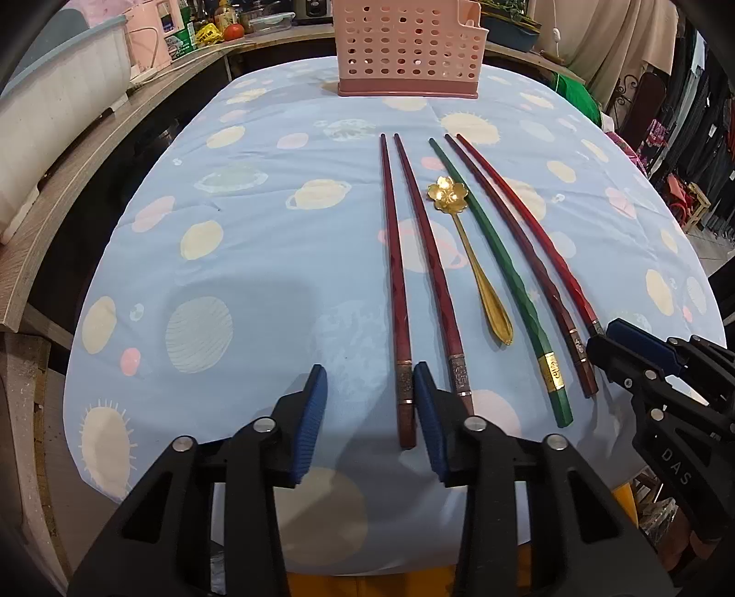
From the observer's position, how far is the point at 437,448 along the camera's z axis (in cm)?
7.5

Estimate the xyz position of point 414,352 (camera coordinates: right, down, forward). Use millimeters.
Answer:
(22, 26, 133)

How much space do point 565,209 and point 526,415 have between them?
0.561 ft

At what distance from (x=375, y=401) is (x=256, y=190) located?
0.17m

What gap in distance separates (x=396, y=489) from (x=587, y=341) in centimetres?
13.5

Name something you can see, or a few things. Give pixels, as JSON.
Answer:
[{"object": "tomato", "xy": [235, 32]}, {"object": "wooden counter", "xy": [69, 194]}]

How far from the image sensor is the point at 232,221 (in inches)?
6.97

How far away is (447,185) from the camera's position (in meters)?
0.18

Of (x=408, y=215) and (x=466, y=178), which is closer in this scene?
(x=408, y=215)

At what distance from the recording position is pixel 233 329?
139mm

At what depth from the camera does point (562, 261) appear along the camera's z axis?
0.507 ft

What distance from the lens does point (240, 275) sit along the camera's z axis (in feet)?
0.51

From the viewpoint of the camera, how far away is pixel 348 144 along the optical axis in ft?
0.72

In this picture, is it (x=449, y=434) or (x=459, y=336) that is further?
(x=459, y=336)

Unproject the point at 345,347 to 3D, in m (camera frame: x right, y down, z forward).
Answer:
(-0.011, 0.024, 0.134)

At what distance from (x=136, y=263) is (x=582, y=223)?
1.171ft

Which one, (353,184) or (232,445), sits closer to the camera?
(232,445)

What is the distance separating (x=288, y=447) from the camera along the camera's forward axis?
7.1 centimetres
